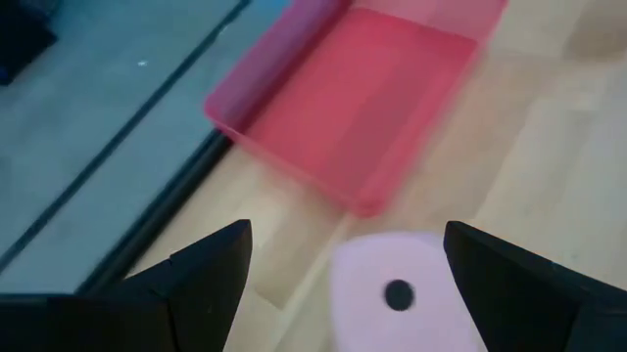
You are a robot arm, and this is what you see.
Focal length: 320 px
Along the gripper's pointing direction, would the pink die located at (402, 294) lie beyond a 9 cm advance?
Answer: No
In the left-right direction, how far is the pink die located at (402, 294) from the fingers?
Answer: Right: 3.6 cm
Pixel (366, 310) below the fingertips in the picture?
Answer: Yes
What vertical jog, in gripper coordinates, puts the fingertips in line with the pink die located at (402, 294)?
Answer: Down: 6.1 cm
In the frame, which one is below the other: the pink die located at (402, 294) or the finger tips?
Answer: The pink die located at (402, 294)
